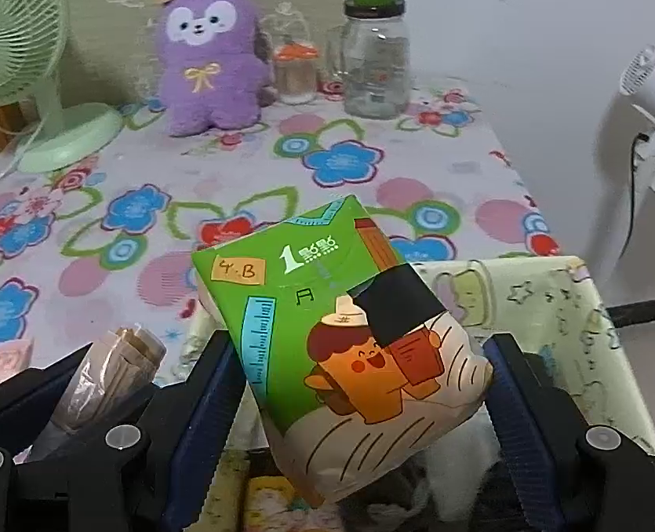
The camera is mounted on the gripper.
- The surface at x=119, y=428 and the surface at x=513, y=221: which is further from the camera?
= surface at x=513, y=221
- What's the distance to the surface at x=293, y=96 from the camera position in mm? A rough figure will do.
= 614
- Depth to the surface at x=27, y=121, please. Measure in mm. A rough figure will do.
= 694
- distance camera the surface at x=316, y=231
Measure in mm. A rough figure will do.
= 130
- Depth check: which is nearer the camera, the surface at x=624, y=465 or the surface at x=325, y=422?
= surface at x=624, y=465
